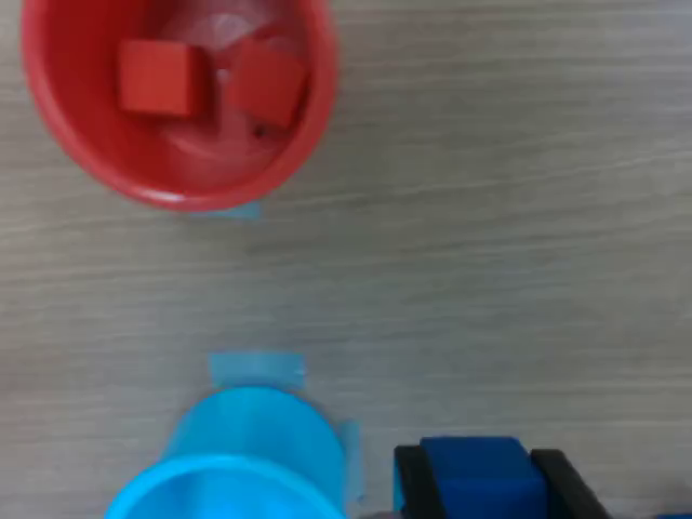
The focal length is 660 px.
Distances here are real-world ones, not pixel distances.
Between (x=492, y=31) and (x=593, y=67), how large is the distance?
0.04 meters

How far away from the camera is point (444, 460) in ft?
0.51

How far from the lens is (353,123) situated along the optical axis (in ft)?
0.91

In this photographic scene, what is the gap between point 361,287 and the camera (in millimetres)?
297

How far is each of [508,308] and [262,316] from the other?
11.2 cm

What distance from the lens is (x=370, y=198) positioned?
0.936 ft

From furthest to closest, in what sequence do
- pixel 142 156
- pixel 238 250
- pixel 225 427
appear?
pixel 238 250 → pixel 225 427 → pixel 142 156

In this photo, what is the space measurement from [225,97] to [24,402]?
177 mm

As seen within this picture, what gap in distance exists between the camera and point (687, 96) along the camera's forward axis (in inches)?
10.63

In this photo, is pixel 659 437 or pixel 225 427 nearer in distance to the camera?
pixel 225 427

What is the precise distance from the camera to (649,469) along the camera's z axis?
317 millimetres

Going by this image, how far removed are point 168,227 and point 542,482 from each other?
0.655 ft

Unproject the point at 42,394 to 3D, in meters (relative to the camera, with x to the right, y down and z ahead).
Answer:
(-0.143, 0.063, 0.316)

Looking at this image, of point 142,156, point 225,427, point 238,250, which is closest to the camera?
point 142,156

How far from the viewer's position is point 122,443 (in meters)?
0.32

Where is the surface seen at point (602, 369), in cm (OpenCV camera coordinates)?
(11.8, 4.9, 30.4)

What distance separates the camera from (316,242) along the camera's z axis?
29.2 centimetres

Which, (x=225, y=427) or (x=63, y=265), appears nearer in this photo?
(x=225, y=427)

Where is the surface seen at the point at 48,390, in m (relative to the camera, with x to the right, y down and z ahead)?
(-0.140, 0.061, 0.316)

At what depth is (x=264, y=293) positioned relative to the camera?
0.981ft

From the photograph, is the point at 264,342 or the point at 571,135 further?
the point at 264,342

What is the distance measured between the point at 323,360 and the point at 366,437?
4.4cm

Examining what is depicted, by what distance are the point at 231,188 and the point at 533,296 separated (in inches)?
5.95
